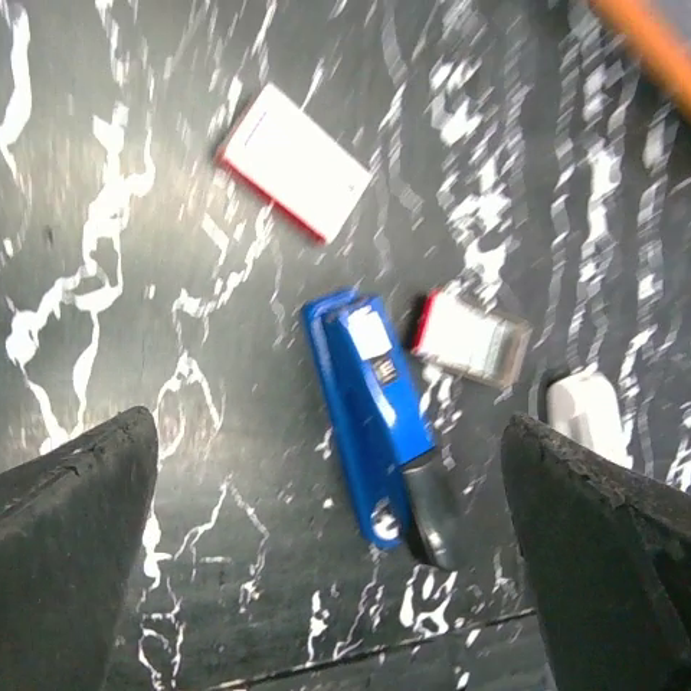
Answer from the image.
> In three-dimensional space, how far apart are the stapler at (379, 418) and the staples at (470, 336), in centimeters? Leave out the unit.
10.0
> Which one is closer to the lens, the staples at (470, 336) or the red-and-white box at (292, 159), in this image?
red-and-white box
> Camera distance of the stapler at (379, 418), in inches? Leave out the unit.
12.1
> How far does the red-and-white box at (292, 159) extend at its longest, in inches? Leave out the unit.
2.8
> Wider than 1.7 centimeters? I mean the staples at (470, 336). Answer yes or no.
yes
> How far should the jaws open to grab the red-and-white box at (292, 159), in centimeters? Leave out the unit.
4.5
